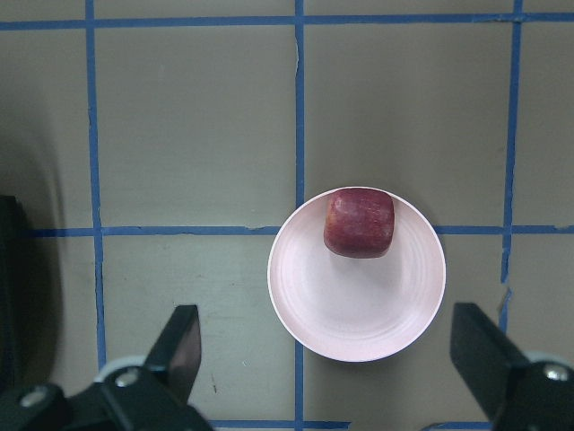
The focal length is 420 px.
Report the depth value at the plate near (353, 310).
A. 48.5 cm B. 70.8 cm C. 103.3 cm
A

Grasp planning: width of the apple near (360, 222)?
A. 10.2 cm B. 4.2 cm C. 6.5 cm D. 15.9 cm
C

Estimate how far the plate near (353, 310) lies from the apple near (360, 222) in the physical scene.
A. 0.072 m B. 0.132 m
B

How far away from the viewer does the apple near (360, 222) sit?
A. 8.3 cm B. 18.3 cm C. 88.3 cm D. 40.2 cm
D

